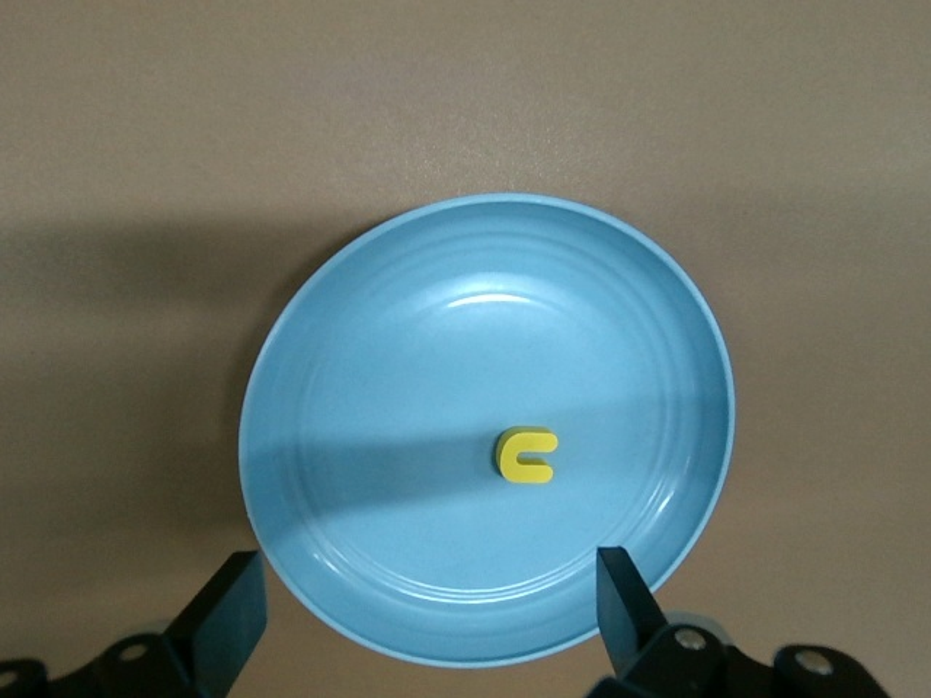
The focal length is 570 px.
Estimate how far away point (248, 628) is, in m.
0.138
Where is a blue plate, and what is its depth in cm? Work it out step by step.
Position in the image: (365, 365)
Edges: (239, 431), (733, 431)
Span in the image = 733 − 239 = 494 px
Actual span ≈ 19.4 cm
Depth = focal length × actual span ÷ span in the image = 570 × 19.4 ÷ 494 = 22.4 cm
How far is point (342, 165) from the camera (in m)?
0.207
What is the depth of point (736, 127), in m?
0.231
